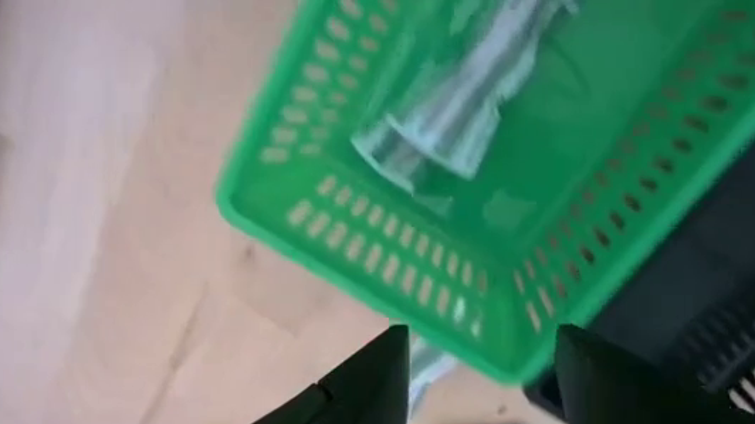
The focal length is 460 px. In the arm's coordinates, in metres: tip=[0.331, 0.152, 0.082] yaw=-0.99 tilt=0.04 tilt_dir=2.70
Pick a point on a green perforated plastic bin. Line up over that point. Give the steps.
Green perforated plastic bin: pixel (549, 213)
Going straight down, the gripper lands at: (471, 233)
Offset right in the picture: about 0.031 m
Offset up in the picture: about 0.009 m
Picture right, in the arm's axes = (cos(yaw), sin(yaw)) = (cos(-0.99), sin(-0.99)) = (0.549, -0.836)
Picture up, in the arm's axes = (-sin(yaw), cos(yaw)) = (0.836, 0.549)
Move = offset right * picture right + offset up * picture up = 0.031 * (0.549, -0.836) + 0.009 * (0.836, 0.549) = (0.025, -0.021) m
Target = tip + move = (0.331, 0.152) + (0.025, -0.021) = (0.356, 0.131) m
Length of the move = sqrt(0.025^2 + (-0.021)^2) = 0.033 m
Already lined up (within 0.02 m)? 0.033 >= 0.02, so no
